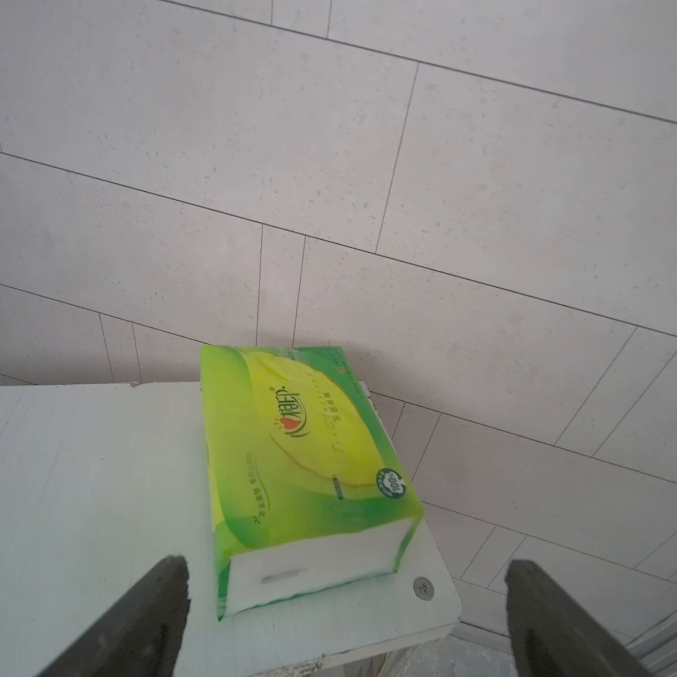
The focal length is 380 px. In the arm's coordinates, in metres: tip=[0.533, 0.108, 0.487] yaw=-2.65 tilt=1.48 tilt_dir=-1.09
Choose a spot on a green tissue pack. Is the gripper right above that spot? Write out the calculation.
Green tissue pack: pixel (306, 469)
Spot straight below the gripper: below the picture
Offset right in the picture ~ -0.012 m
Offset up in the picture ~ 0.075 m
Picture right, in the arm's axes = (cos(yaw), sin(yaw)) = (cos(-2.65), sin(-2.65)) = (-0.882, -0.472)
Picture up, in the arm's axes = (-sin(yaw), cos(yaw)) = (0.472, -0.882)
Move = offset right * picture right + offset up * picture up = -0.012 * (-0.882, -0.472) + 0.075 * (0.472, -0.882) = (0.046, -0.060) m
Target = tip + move = (0.533, 0.108) + (0.046, -0.060) = (0.579, 0.048) m
Distance to move = sqrt(0.046**2 + (-0.060)**2) = 0.076 m
Lined up (within 0.02 m)? 0.076 >= 0.02, so no
